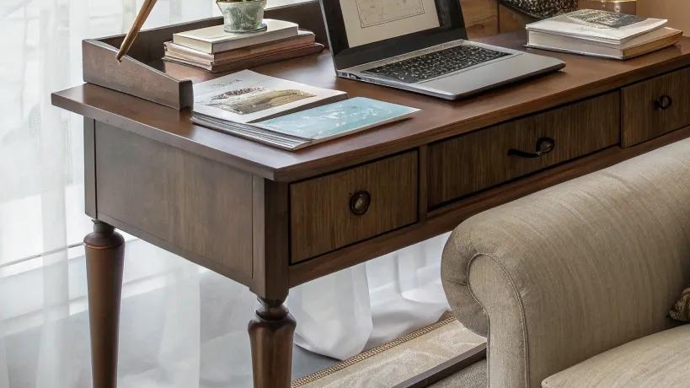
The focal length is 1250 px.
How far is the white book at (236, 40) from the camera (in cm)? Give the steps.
Endpoints: (168, 44), (298, 28)
Actual size ≈ 23.1 cm
Size in pixels = √((298 − 168)² + (44 − 28)²) = 131 px
Depth = focal length × actual size / size in pixels = 1250 × 23.1 / 131 = 220.4 cm
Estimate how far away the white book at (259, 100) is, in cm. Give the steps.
Endpoints: (193, 111), (344, 94)
Actual size ≈ 24.4 cm
Size in pixels = √((344 − 193)² + (111 − 94)²) = 152 px
Depth = focal length × actual size / size in pixels = 1250 × 24.4 / 152 = 200.7 cm
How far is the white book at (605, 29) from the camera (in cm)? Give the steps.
Endpoints: (526, 27), (666, 25)
Actual size ≈ 27.2 cm
Size in pixels = √((666 − 526)² + (27 − 25)²) = 140 px
Depth = focal length × actual size / size in pixels = 1250 × 27.2 / 140 = 242.9 cm
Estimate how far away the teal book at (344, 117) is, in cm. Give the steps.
Endpoints: (251, 123), (416, 109)
Actual size ≈ 25.2 cm
Size in pixels = √((416 − 251)² + (123 − 109)²) = 166 px
Depth = focal length × actual size / size in pixels = 1250 × 25.2 / 166 = 189.8 cm
